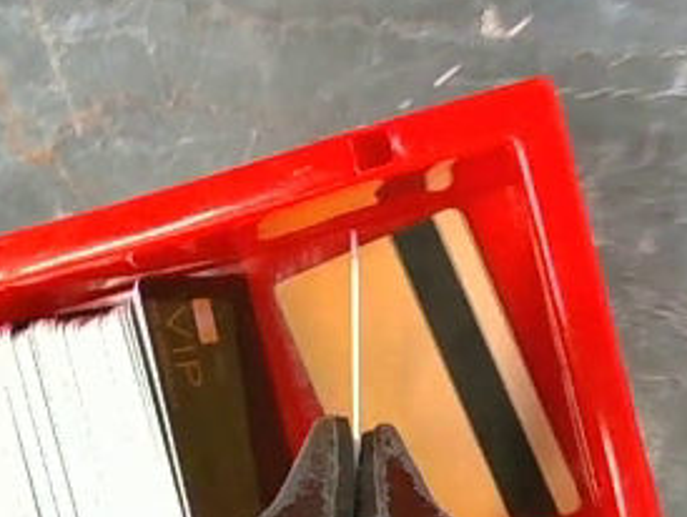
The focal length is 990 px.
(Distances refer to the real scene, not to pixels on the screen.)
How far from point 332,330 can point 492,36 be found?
3.43 inches

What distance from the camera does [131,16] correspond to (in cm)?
27.6

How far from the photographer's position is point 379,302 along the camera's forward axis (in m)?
0.260

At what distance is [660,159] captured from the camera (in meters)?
0.250

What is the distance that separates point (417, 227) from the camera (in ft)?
0.844

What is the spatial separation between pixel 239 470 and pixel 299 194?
0.081 m

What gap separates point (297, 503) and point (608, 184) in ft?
0.551

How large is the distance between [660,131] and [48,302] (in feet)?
0.507

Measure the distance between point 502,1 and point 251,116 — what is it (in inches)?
2.85

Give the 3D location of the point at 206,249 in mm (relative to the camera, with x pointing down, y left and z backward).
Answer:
(-2, 30, -220)

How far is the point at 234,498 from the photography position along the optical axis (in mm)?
231

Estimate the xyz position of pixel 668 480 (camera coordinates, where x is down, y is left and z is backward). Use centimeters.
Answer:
(5.7, -8.4, -24.8)

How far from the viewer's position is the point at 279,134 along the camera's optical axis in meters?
0.268

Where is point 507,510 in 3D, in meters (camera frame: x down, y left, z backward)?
(0.066, -0.043, -0.254)

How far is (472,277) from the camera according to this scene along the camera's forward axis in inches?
10.04

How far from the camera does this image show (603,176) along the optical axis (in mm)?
252

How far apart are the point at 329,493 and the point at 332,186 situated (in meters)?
0.087

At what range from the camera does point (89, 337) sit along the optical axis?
0.217m
